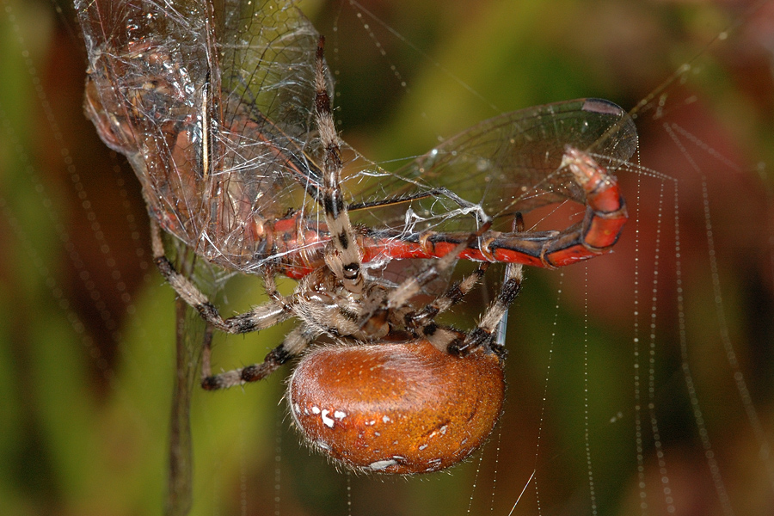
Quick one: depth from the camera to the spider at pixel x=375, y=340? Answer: About 5.2 cm.
